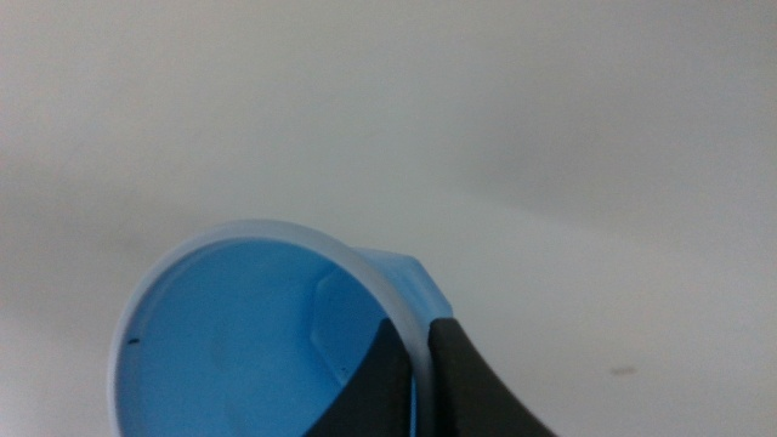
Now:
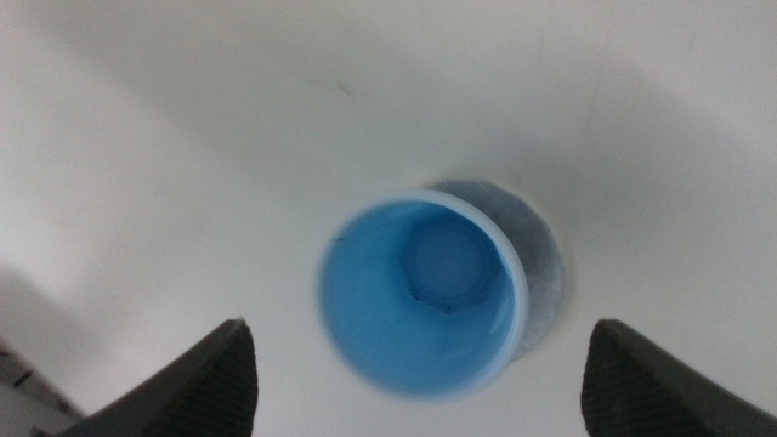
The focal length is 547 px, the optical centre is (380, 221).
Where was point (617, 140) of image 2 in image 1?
[350, 223]
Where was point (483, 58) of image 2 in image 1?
[229, 189]
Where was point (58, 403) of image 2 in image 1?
out of view
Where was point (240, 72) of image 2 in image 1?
[42, 258]
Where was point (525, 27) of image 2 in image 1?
[252, 156]
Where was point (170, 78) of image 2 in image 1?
out of view
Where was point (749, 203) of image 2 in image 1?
[468, 242]
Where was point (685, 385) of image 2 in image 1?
on the gripper
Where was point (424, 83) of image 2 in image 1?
[189, 222]
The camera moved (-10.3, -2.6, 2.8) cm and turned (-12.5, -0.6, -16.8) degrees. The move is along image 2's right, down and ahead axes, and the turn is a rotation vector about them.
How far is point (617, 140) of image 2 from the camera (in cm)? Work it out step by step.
Match in image 1: (350, 223)
Lens distortion: small
Without the rotation = (350, 223) rotated by (12.5, 0.6, 16.8) degrees = (373, 95)
Disparity in x = 373 - 617 = -244 px
Pixels from centre = 373 - 380 = -7 px
Depth = (focal length * move right - pixels from centre * move ahead) / disparity = (547 * (-10.3) - (-7) * 2.8) / (-244) = (-5634.1 - (-19.6)) / (-244) = -5614.5 / (-244) = 23.0 cm
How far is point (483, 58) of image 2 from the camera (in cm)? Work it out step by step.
Match in image 1: (229, 189)
Lens distortion: small
Without the rotation = (229, 189) rotated by (12.5, 0.6, 16.8) degrees = (263, 23)
Disparity in x = 263 - 483 = -220 px
Pixels from centre = 263 - 380 = -117 px
Depth = (focal length * move right - pixels from centre * move ahead) / disparity = (547 * (-10.3) - (-117) * 2.8) / (-220) = (-5634.1 - (-327.6)) / (-220) = -5306.5 / (-220) = 24.1 cm
